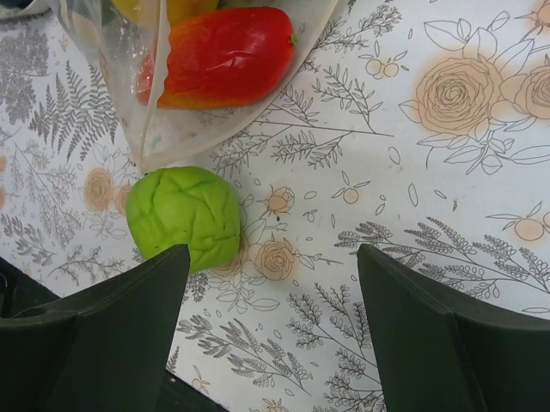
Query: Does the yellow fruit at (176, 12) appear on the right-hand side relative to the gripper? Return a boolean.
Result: false
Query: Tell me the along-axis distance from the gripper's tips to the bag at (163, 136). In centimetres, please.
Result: around 14cm
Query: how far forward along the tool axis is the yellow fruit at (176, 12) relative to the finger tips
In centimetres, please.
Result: around 15cm
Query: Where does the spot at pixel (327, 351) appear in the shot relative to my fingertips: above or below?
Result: below
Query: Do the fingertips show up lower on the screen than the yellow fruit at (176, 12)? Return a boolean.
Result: true
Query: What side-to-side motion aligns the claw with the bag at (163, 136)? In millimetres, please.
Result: 89mm left
